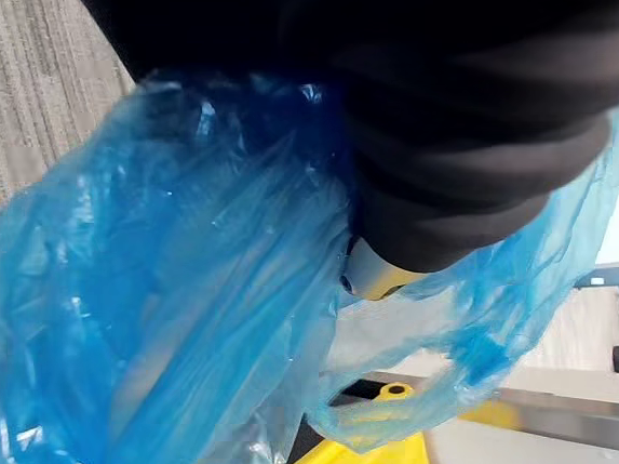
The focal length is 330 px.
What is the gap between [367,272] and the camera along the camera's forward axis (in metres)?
0.078

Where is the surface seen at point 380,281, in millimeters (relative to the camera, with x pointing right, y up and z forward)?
(17, -12, 78)

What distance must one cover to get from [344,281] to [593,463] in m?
0.406

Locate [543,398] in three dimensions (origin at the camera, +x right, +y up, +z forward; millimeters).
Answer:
(253, -179, 331)

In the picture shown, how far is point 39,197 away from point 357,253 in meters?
0.088

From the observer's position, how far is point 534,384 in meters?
0.356

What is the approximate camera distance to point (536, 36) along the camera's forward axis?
3.5 cm

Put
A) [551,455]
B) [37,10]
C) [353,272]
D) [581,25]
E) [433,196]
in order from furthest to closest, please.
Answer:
[37,10], [551,455], [353,272], [433,196], [581,25]

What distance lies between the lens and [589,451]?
0.299 meters

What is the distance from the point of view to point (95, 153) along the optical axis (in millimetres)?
91

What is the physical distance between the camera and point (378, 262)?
7.3cm

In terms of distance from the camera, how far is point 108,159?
0.089 meters

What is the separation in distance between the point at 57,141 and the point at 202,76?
64.1 cm

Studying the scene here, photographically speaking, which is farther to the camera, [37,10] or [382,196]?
[37,10]

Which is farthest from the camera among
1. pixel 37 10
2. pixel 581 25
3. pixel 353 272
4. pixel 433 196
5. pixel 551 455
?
pixel 37 10

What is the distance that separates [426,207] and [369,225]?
1.5 cm

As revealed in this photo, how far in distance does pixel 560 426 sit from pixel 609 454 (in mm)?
43

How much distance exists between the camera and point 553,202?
113mm

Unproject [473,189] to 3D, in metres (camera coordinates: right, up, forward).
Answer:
(0.025, 0.006, 0.049)

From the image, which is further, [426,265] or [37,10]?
[37,10]

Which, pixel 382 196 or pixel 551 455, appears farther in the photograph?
pixel 551 455

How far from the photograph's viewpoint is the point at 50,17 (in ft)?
1.977

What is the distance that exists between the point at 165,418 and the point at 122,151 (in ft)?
0.226
